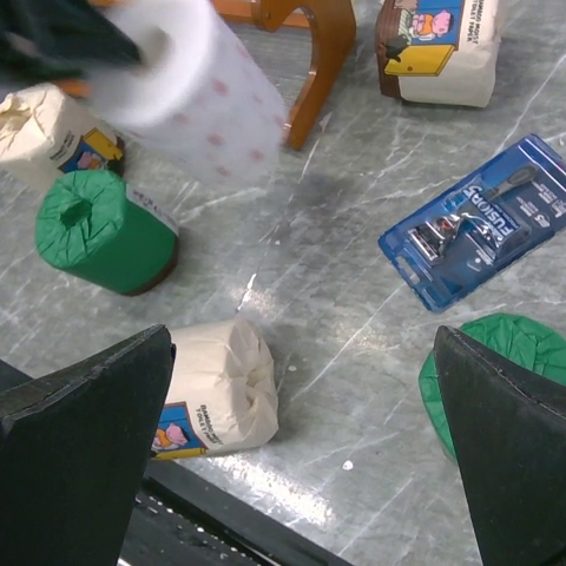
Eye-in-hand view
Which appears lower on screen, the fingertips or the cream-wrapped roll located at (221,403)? the cream-wrapped roll located at (221,403)
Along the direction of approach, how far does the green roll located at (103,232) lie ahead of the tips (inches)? 9.5 in
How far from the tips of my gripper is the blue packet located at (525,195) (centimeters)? 38.9 cm
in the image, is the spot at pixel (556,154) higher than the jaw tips yes
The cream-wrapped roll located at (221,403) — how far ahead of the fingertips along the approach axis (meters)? 0.078 m
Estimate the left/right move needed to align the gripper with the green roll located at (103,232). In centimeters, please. left by 20.7 cm
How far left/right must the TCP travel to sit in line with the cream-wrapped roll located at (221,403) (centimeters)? left by 7.2 cm
